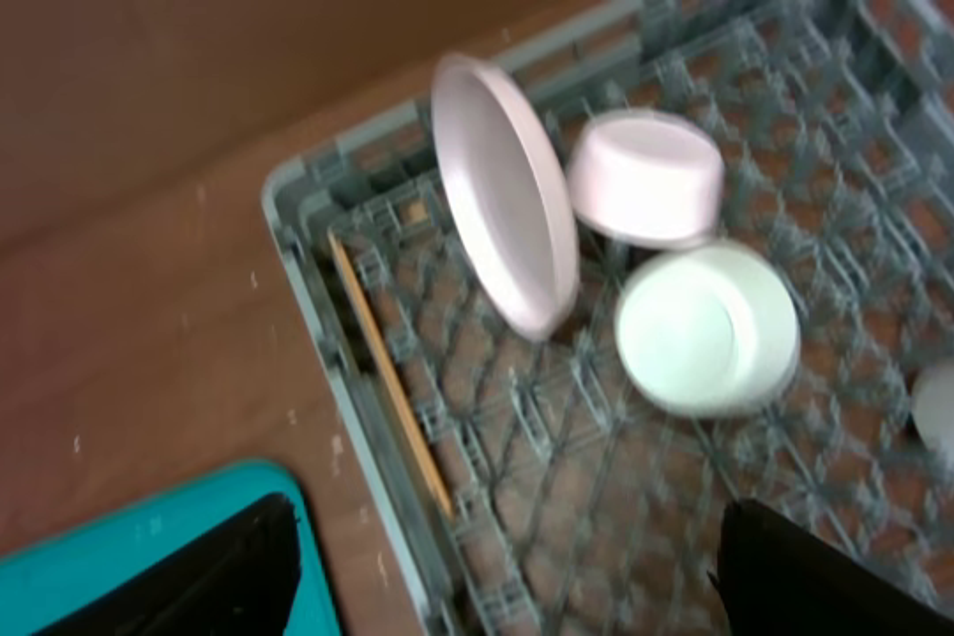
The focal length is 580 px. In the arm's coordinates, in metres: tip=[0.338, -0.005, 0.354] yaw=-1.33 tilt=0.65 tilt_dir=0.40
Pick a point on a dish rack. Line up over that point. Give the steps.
Dish rack: at (553, 492)
Spot straight below the gripper: (562, 456)
Gap right in the image ≈ -0.007 m
Gap up in the image ≈ -0.026 m
Image right, in the arm's axes = (cos(yaw), sin(yaw)) = (cos(-1.33), sin(-1.33)) = (0.238, -0.971)
Image up, in the arm's axes = (-sin(yaw), cos(yaw)) = (0.971, 0.238)
Move = gap right × image right + gap up × image up = -0.007 × (0.238, -0.971) + (-0.026) × (0.971, 0.238) = (-0.027, 0.001) m
Target = tip + move = (0.338, -0.005) + (-0.027, 0.001) = (0.311, -0.004) m
Distance to move = √((-0.027)² + 0.001²) = 0.027 m
Already lined up (within 0.02 m)? 0.027 ≥ 0.02, so no
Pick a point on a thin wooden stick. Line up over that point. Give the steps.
Thin wooden stick: at (373, 333)
Spot straight below the gripper: (562, 456)
Gap right in the image ≈ -0.151 m
Gap up in the image ≈ 0.097 m
Image right, in the arm's axes = (cos(yaw), sin(yaw)) = (cos(-1.33), sin(-1.33)) = (0.238, -0.971)
Image up, in the arm's axes = (-sin(yaw), cos(yaw)) = (0.971, 0.238)
Move = gap right × image right + gap up × image up = -0.151 × (0.238, -0.971) + 0.097 × (0.971, 0.238) = (0.058, 0.170) m
Target = tip + move = (0.338, -0.005) + (0.058, 0.170) = (0.396, 0.165) m
Distance to move = √(0.058² + 0.170²) = 0.180 m
Already lined up (within 0.02 m)? 0.180 ≥ 0.02, so no
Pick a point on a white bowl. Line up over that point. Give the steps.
White bowl: at (647, 166)
Spot straight below the gripper: (562, 456)
Gap right in the image ≈ 0.061 m
Gap up in the image ≈ 0.188 m
Image right, in the arm's axes = (cos(yaw), sin(yaw)) = (cos(-1.33), sin(-1.33)) = (0.238, -0.971)
Image up, in the arm's axes = (-sin(yaw), cos(yaw)) = (0.971, 0.238)
Move = gap right × image right + gap up × image up = 0.061 × (0.238, -0.971) + 0.188 × (0.971, 0.238) = (0.197, -0.014) m
Target = tip + move = (0.338, -0.005) + (0.197, -0.014) = (0.535, -0.019) m
Distance to move = √(0.197² + (-0.014)²) = 0.197 m
Already lined up (within 0.02 m)? 0.197 ≥ 0.02, so no
